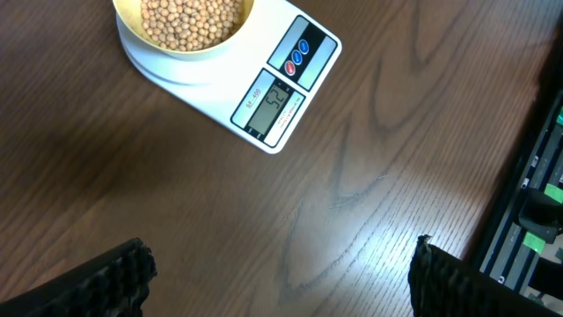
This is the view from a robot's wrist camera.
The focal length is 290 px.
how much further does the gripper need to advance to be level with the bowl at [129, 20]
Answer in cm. 19.6cm
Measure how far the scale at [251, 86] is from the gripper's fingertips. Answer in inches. 9.2in
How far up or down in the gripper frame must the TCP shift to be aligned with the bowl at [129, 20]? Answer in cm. Up: 7.2cm
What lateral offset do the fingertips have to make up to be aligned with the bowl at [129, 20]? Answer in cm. Left: 13.0cm
